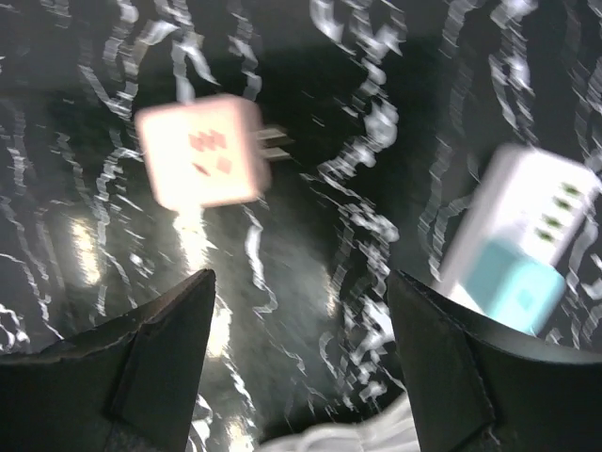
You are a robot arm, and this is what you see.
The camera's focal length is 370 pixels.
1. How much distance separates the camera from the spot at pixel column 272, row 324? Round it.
Around 29 centimetres.
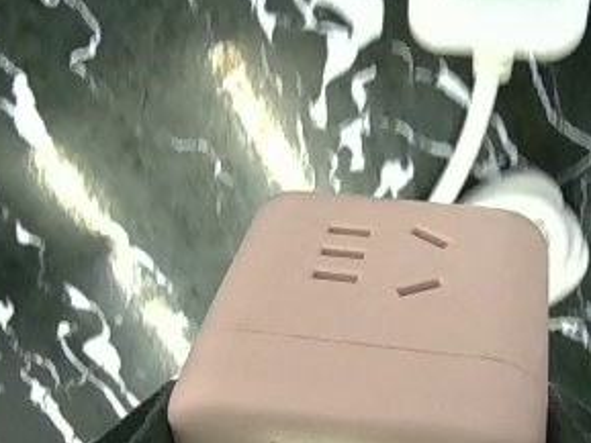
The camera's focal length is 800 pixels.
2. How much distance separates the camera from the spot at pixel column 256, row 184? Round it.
Around 30 centimetres.
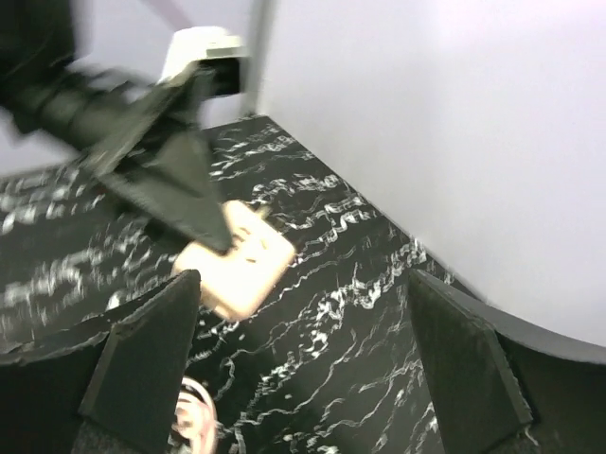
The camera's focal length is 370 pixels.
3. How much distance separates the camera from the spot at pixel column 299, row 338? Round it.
Around 54 centimetres.
